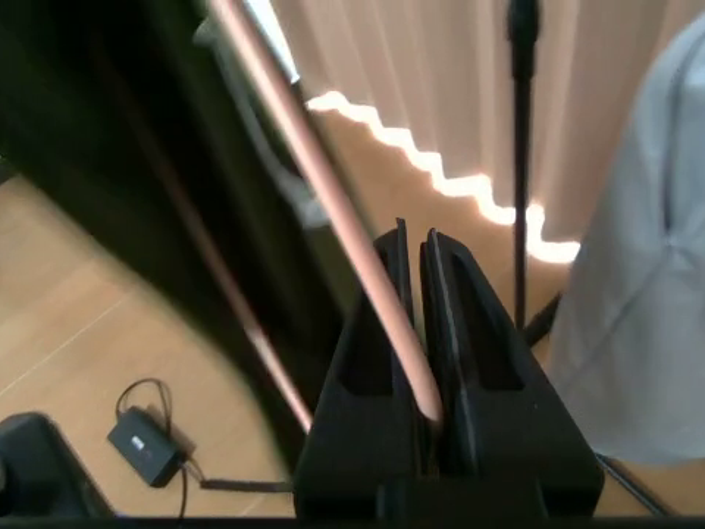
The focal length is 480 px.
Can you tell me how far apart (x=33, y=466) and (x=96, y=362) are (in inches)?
46.83

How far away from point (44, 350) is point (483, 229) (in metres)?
1.461

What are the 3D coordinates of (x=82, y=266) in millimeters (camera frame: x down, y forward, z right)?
(8, 1780, -970)

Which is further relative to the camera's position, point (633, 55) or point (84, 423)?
point (84, 423)

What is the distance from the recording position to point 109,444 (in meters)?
1.342

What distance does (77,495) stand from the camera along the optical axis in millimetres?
429

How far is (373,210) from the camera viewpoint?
1.328 m

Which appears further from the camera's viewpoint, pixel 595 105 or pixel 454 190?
pixel 454 190

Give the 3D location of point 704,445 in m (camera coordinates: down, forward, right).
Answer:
(0.195, 0.483, 0.378)

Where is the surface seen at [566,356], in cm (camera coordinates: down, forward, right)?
(9.4, 47.4, 21.9)

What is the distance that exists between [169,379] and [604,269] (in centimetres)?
130.1

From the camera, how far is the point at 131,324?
1552 mm

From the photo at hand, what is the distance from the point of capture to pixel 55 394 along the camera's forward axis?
150.9 centimetres

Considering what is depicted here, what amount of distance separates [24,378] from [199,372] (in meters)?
0.669

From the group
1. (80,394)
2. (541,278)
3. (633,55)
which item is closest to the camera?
(633,55)

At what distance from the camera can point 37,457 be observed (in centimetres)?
45.4

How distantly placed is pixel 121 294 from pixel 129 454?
580 mm

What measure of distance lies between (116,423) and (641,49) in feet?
4.856

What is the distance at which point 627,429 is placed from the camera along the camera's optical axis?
1.685 feet

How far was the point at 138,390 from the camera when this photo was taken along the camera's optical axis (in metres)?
1.406

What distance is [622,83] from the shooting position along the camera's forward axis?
0.606 m

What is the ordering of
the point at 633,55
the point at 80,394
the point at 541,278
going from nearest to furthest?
the point at 633,55, the point at 541,278, the point at 80,394

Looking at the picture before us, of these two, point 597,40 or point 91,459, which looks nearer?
point 597,40
